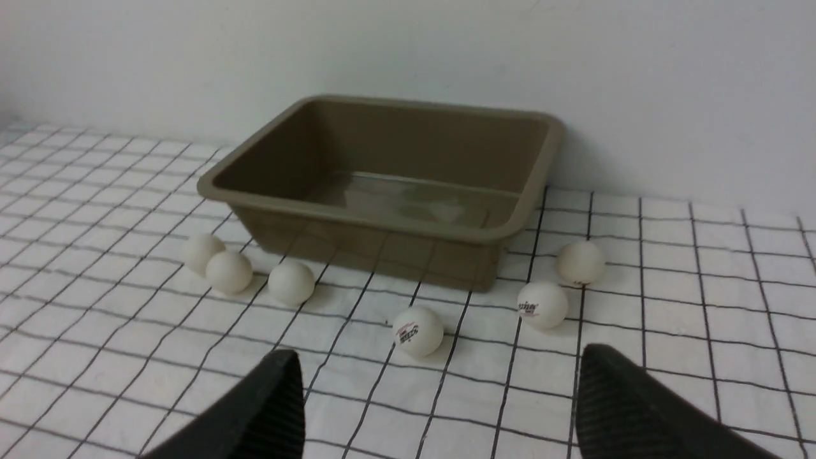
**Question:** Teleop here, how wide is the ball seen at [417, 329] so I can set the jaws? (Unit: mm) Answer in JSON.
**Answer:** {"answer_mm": 38}

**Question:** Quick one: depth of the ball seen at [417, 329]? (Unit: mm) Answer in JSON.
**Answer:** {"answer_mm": 432}

